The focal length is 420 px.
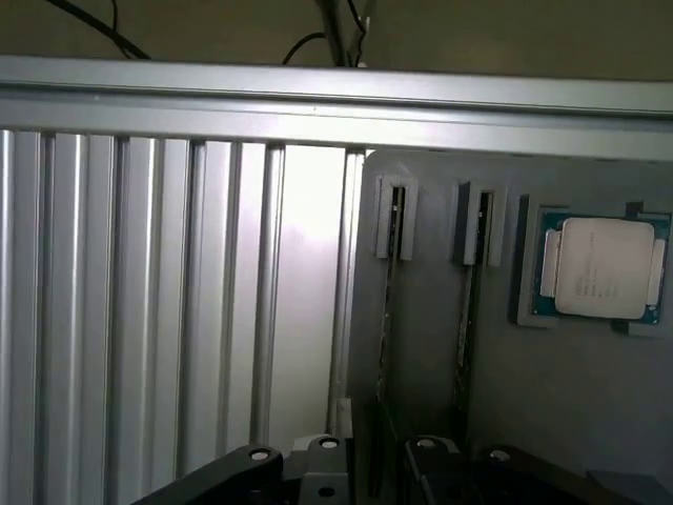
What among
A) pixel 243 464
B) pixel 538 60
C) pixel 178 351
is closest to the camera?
pixel 243 464

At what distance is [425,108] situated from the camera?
19.8 centimetres

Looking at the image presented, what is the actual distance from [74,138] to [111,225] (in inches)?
1.91

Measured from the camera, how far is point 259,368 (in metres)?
0.215

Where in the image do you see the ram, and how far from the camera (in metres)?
[386,317], 0.193 metres

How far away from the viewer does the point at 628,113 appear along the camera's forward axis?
0.190m

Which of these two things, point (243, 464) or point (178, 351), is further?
point (178, 351)

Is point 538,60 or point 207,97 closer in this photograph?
point 207,97

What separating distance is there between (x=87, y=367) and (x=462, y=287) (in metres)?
0.198

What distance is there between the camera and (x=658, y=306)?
175 mm

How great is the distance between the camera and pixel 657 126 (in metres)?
0.190

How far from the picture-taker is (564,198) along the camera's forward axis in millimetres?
184

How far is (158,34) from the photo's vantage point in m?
1.028

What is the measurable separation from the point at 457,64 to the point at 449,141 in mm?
933

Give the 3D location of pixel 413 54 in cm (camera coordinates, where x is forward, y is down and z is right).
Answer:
(100.2, -49.5, 19.0)

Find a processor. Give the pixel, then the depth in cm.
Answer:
(598, 268), 17.3 cm

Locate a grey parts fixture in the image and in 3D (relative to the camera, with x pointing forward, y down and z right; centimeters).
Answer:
(589, 400), at (18.9, 6.6, 11.7)

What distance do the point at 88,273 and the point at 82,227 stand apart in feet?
0.078

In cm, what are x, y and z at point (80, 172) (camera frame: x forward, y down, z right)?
(21.2, -4.4, -13.2)

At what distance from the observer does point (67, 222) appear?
0.702 ft
